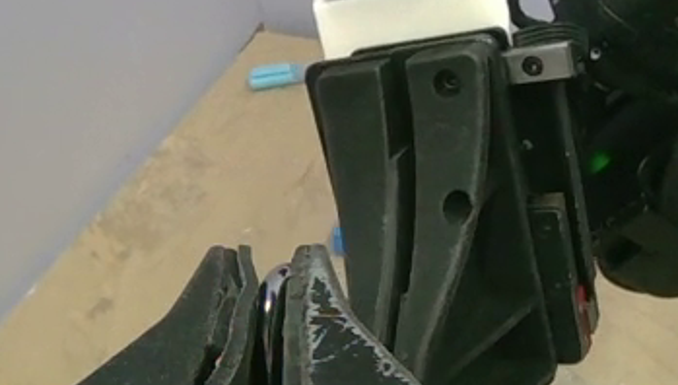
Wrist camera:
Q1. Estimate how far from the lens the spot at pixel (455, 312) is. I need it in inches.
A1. 9.0

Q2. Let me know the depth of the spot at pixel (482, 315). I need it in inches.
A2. 9.4

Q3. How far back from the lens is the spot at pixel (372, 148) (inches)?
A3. 9.1

